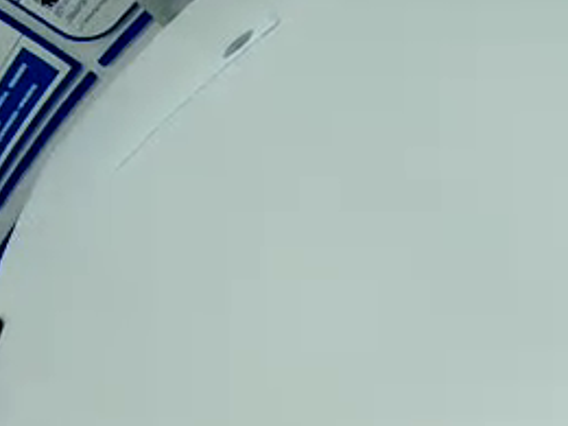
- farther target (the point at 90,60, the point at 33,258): The point at 90,60.
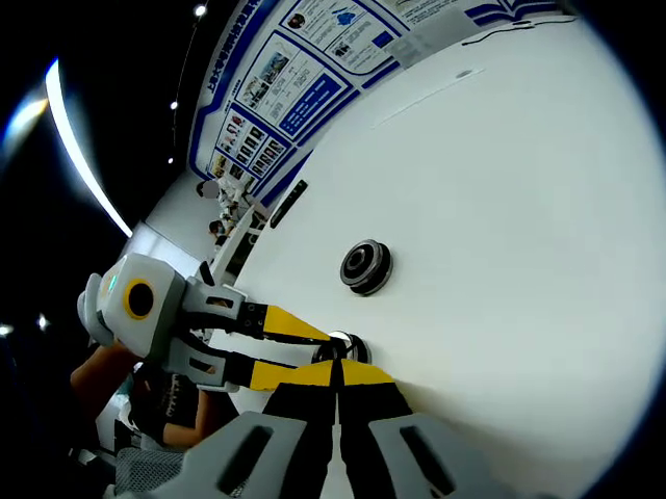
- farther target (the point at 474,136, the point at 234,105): The point at 234,105.
